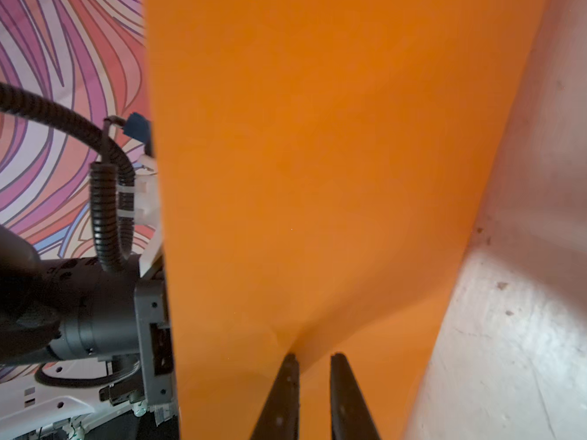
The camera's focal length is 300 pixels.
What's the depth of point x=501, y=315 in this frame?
About 0.11 m.
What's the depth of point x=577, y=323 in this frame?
About 0.09 m.
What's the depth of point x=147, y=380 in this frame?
About 0.16 m.
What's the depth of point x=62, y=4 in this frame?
About 0.50 m.
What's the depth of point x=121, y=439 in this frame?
About 1.18 m.
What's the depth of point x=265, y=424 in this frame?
About 0.07 m.
